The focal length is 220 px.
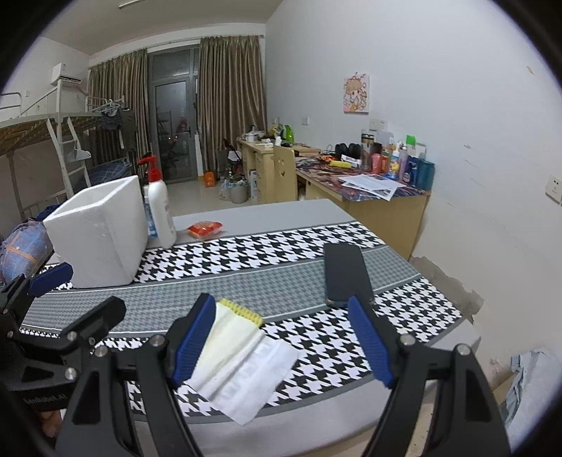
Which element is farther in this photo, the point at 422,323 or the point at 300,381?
the point at 422,323

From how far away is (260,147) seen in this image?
6.527 ft

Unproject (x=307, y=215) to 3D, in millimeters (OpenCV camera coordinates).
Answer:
(71, -64, 572)

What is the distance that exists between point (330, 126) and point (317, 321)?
1.807 meters

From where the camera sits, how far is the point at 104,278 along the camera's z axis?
0.295 metres

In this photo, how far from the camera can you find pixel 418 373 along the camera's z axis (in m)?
0.052

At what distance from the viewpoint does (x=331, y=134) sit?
1.682 m

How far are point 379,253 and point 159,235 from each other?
46.5 centimetres

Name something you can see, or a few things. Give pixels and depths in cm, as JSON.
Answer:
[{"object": "bench", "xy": [267, 214], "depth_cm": 57.0}, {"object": "phone", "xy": [346, 274], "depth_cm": 34.3}, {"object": "white folded cloth", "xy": [242, 362], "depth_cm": 21.8}]

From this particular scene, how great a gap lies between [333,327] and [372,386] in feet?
0.326

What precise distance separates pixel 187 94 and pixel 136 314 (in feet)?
13.231

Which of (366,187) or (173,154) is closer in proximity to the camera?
(366,187)

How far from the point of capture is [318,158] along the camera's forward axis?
53.39 inches

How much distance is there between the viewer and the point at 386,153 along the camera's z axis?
1.038 meters

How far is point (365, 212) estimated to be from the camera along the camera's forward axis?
78.1 centimetres

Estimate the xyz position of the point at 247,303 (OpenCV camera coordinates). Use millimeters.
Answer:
(-49, 94, 305)

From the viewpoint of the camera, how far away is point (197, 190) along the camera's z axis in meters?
3.162

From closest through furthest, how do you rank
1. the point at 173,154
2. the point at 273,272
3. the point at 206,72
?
the point at 273,272 < the point at 206,72 < the point at 173,154
